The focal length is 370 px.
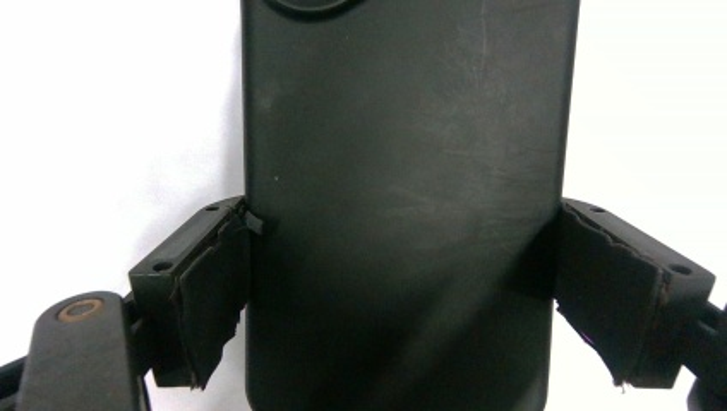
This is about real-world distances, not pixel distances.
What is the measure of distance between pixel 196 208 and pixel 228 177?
0.045 feet

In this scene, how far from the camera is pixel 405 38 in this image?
84 millimetres

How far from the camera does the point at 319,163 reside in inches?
3.46

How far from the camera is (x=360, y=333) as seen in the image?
9.1 cm

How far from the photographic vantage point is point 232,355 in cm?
9.9

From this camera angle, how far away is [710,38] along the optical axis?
0.105 metres

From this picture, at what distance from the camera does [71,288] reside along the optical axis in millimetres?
113

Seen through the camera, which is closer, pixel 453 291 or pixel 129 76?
pixel 453 291

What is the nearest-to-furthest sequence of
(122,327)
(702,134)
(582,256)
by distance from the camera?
(122,327)
(582,256)
(702,134)

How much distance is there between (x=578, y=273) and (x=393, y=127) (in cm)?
5.3

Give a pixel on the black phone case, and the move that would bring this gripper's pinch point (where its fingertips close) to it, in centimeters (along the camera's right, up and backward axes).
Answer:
(403, 197), offset (0.0, 0.9, 2.6)

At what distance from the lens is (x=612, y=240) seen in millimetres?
75

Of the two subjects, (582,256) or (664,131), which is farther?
(664,131)

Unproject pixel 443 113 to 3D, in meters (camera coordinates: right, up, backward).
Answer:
(0.018, 0.021, -0.086)

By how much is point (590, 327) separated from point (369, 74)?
0.243 feet

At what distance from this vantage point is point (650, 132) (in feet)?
0.350

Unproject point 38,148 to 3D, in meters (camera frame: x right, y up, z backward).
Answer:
(-0.099, 0.018, -0.112)

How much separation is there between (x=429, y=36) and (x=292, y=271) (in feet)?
0.208
